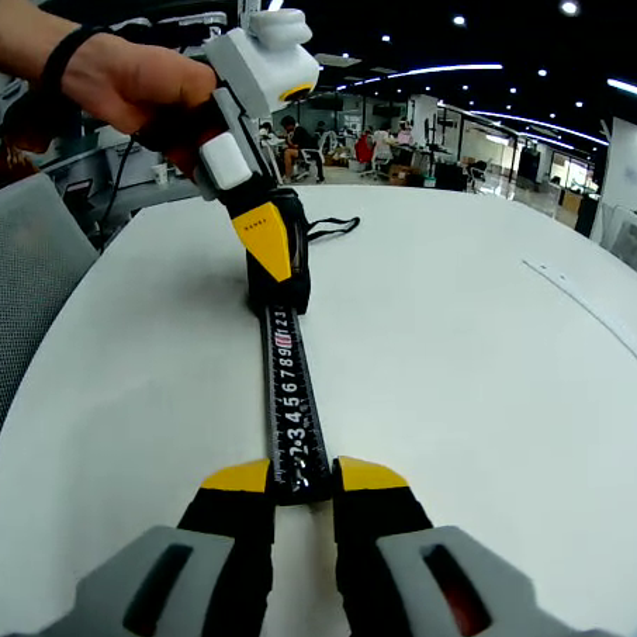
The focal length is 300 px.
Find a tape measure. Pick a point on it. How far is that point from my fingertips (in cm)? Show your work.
Where the fingertips would meet: pixel (316, 456), depth ≈ 12.5 cm
Tape measure: pixel (300, 464), depth ≈ 11.3 cm
Forward = object depth − fingertip depth = 11.3 − 12.5 = -1.2 cm
Right of the fingertips ≈ -0.7 cm
Down from the fingertips ≈ -0.2 cm
Straight-line distance = √(forward² + right² + down²) = √((-1.2)² + (-0.7)² + (-0.2)²) = 1.4 cm
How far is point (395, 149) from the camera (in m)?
4.130
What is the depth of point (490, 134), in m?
4.140
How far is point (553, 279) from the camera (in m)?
0.308
